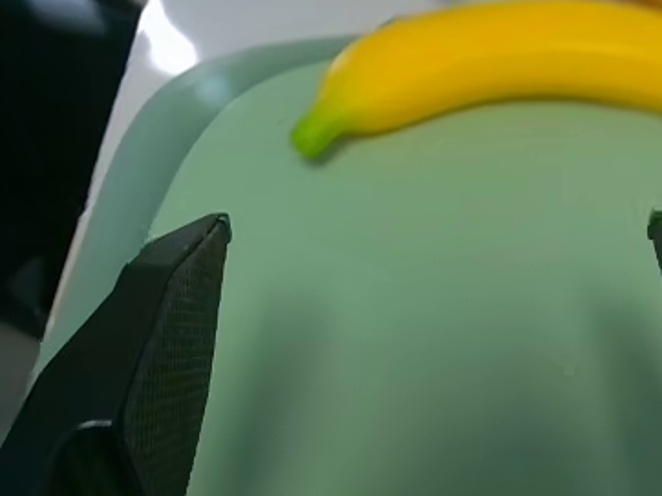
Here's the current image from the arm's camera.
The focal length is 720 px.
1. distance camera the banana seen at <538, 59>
23.4 centimeters.
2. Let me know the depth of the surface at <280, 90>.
26.1 centimeters.
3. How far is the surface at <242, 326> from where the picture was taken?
18.3 centimeters.
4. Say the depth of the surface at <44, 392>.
8.5 centimeters.
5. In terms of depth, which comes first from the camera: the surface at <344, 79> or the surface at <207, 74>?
The surface at <344, 79>.
